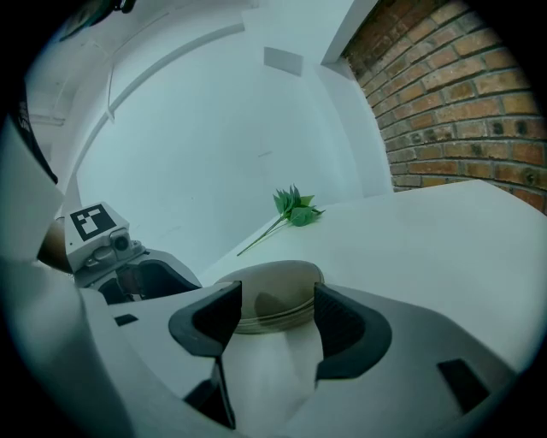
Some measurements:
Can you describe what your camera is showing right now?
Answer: Between my gripper's dark fingers is a pale, rounded object on a white surface, with a green leafy stem beyond it, another device with a black-and-white marker to the left, and white and brick walls behind.
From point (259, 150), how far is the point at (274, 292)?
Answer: 0.664 m
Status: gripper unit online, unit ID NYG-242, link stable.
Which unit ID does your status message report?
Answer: The reported unit ID is NYG-242.
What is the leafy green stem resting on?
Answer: The leafy green stem is lying on the white surface.
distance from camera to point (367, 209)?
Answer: 0.309 m
